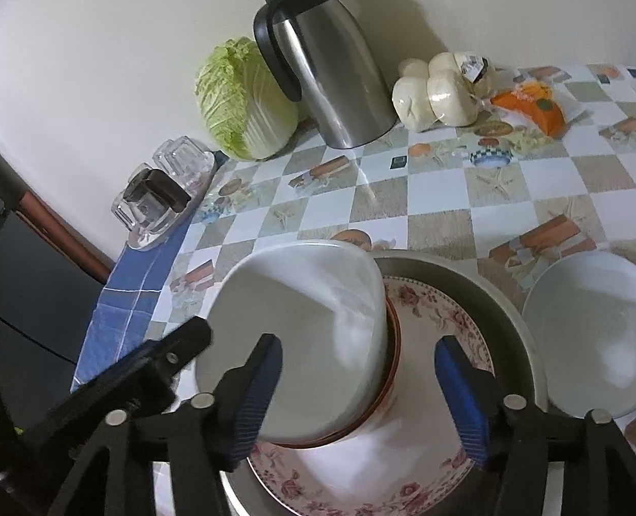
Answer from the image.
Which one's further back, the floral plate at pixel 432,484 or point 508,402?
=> The floral plate at pixel 432,484
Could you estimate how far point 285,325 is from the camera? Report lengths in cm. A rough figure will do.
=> 21 cm
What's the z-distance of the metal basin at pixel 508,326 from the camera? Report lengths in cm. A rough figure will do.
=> 16 cm
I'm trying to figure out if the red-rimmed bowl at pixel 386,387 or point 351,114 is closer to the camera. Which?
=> The red-rimmed bowl at pixel 386,387
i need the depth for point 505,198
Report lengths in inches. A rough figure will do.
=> 11 in
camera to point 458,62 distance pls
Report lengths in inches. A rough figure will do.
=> 13 in
